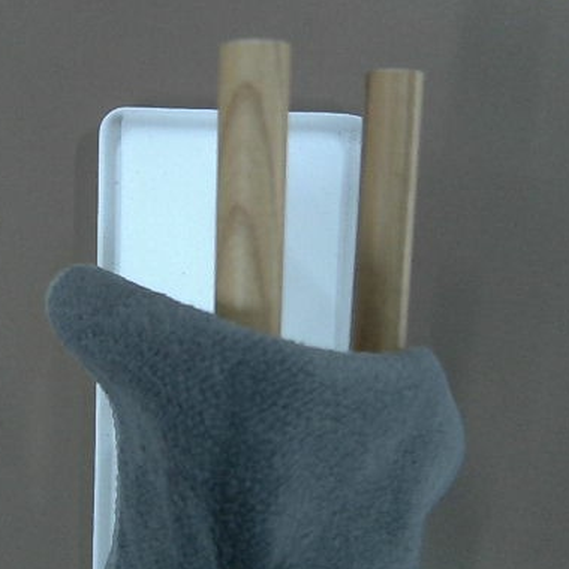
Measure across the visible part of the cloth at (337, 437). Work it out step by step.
Real size ≈ 7.3 cm
Edges: (117, 437), (461, 437)
Size in pixels = 461 - 117 = 344 px
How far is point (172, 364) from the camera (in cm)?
13.7
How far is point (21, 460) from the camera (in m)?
0.28
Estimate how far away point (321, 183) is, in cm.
27.6
